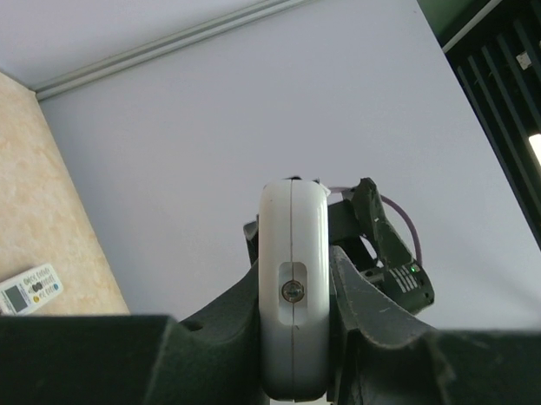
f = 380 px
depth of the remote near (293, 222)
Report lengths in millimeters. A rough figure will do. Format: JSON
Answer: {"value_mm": 89}
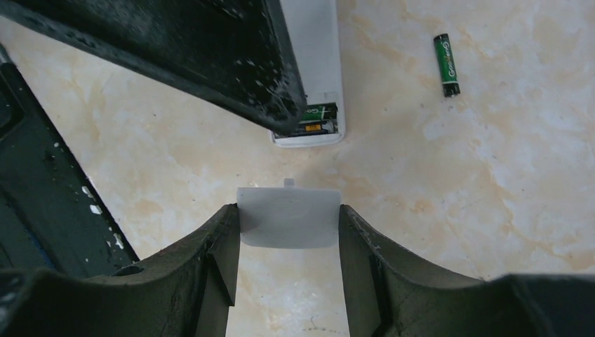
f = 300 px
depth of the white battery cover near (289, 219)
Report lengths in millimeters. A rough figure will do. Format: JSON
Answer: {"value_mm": 147}
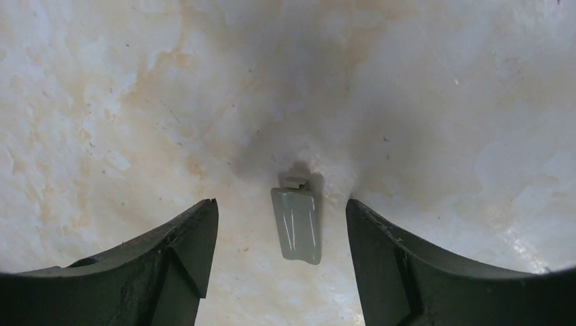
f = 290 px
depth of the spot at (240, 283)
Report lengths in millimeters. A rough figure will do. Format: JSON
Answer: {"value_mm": 208}
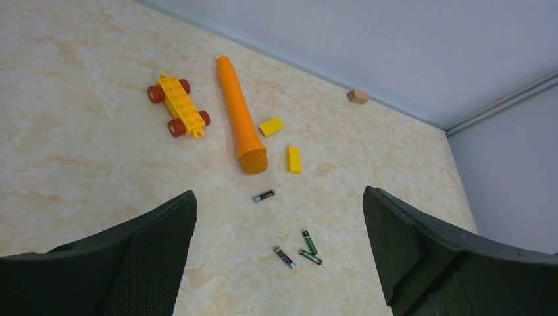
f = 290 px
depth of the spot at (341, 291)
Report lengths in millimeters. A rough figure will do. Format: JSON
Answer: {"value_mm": 488}
